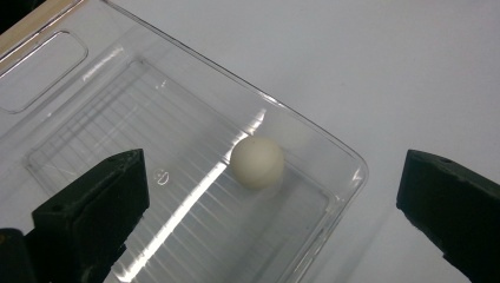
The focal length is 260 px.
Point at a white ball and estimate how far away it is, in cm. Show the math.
Location: (257, 159)
Edge pixels: (230, 162), (283, 162)
Size in the image = 283 − 230 = 53 px
Physical size ≈ 3.8 cm
Depth = focal length × physical size / size in the image = 260 × 3.8 / 53 = 18.6 cm
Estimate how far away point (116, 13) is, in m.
0.309
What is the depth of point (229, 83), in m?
0.251
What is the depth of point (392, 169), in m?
0.202
